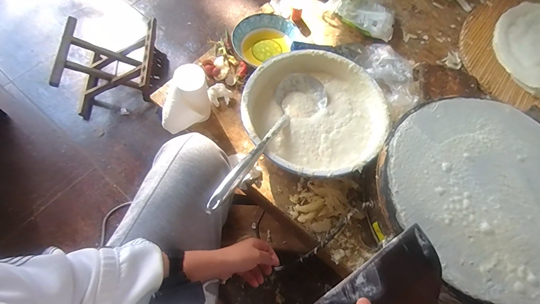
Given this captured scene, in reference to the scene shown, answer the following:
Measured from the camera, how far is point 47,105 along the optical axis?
1170 mm

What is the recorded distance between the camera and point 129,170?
43.62 inches

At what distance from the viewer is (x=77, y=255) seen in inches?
14.86

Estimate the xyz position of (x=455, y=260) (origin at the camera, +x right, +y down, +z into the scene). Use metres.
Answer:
(0.275, 0.162, 0.439)

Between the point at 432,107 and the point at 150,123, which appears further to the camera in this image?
the point at 150,123

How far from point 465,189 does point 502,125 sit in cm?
16.0

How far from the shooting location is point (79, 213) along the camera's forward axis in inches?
41.05

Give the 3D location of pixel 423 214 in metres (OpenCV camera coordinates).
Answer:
(0.243, 0.099, 0.468)

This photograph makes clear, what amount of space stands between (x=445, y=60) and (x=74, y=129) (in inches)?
51.10

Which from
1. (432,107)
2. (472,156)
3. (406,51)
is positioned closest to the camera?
(472,156)

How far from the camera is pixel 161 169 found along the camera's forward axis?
20.09 inches

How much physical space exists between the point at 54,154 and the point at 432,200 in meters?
1.230

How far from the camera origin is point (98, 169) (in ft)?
3.582

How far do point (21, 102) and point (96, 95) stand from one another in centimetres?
30.1

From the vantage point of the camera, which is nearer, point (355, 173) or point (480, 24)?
point (355, 173)

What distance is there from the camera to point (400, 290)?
1.090ft

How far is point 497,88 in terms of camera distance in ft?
2.431

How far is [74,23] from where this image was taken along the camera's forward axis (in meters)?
1.115

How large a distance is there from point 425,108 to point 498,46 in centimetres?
43.9

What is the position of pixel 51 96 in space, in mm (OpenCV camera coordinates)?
(-877, -225, 1188)

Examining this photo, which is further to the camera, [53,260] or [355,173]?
[355,173]

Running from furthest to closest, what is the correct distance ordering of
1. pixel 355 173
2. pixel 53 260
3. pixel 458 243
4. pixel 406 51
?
pixel 406 51, pixel 355 173, pixel 458 243, pixel 53 260

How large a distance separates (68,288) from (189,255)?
159 mm
